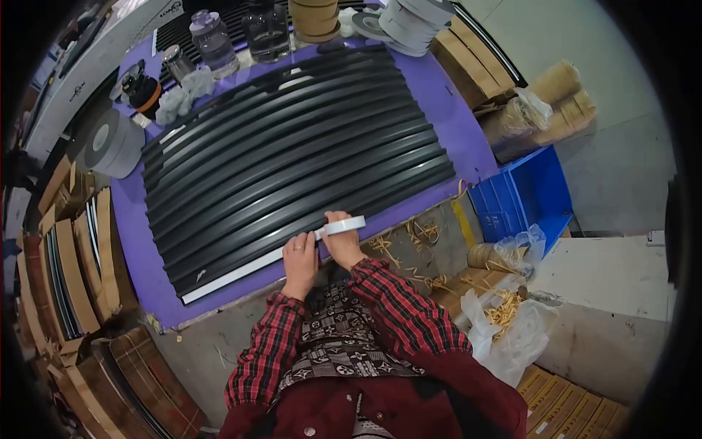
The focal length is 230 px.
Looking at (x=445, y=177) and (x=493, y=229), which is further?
(x=493, y=229)

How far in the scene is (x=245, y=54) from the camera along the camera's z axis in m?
0.509

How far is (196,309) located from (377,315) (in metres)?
0.446

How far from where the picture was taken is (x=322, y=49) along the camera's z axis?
1.603 feet

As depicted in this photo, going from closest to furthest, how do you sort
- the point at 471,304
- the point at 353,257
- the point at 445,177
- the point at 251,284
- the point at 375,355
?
the point at 375,355
the point at 353,257
the point at 251,284
the point at 445,177
the point at 471,304

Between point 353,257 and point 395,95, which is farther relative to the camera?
point 395,95

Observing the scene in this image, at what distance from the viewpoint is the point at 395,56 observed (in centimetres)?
53.4

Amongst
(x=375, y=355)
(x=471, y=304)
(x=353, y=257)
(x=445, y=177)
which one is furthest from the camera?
(x=471, y=304)

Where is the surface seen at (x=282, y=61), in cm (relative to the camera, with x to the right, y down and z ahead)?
(-16.8, -50.1, 50.5)

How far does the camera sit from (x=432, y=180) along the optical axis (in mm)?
541

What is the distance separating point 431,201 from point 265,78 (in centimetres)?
56.5

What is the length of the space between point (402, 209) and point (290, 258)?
29.0 centimetres

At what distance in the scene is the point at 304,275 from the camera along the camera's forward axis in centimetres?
44.1

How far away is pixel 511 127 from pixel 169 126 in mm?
1688

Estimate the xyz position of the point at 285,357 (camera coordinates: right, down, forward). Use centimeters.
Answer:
(-9.6, 22.3, 34.6)

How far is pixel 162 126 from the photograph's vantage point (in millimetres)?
459

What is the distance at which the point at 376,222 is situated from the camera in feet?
1.719

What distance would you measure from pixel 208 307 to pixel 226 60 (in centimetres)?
66.9

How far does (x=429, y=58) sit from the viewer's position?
21.90 inches

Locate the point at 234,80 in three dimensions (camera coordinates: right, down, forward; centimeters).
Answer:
(-30.3, -43.6, 49.0)

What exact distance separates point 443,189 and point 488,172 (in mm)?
213

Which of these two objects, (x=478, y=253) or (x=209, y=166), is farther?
(x=478, y=253)

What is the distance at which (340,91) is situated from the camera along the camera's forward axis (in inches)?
19.98
